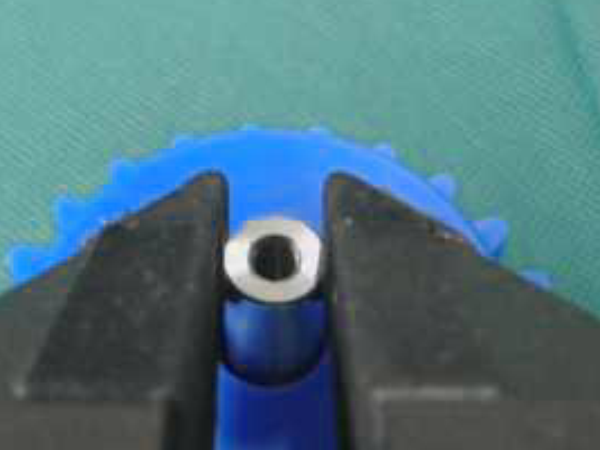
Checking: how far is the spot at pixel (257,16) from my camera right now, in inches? 10.0 inches
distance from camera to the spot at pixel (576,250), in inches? 9.2 inches
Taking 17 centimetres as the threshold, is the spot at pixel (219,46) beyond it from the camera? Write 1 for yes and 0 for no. 1
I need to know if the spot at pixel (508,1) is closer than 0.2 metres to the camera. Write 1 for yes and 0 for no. 0
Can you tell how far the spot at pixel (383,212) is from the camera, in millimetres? 135 millimetres
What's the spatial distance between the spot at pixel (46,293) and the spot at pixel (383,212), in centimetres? 3.5 centimetres
